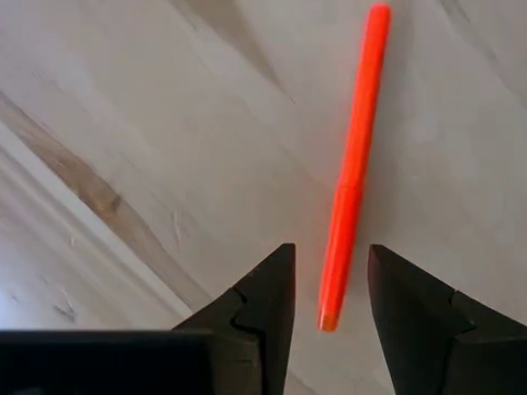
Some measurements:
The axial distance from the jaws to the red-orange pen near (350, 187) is 46 mm.
